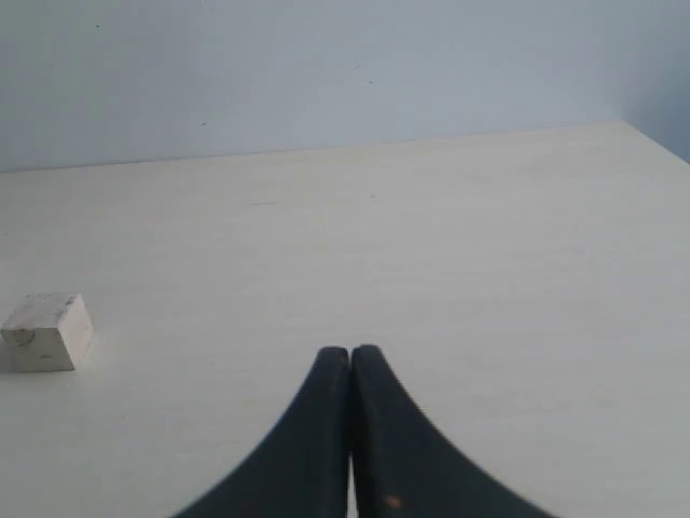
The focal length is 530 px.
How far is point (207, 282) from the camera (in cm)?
45.5
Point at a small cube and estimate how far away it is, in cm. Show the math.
Pixel: (46, 331)
Edges: (45, 293), (48, 371)
Size in the image = sqrt((48 - 45)^2 + (371 - 293)^2) = 78 px
Actual size ≈ 5.6 cm
Depth = focal length * actual size / size in the image = 530 * 5.6 / 78 = 38.1 cm
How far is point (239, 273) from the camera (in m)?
0.464
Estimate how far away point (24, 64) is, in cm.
60.7
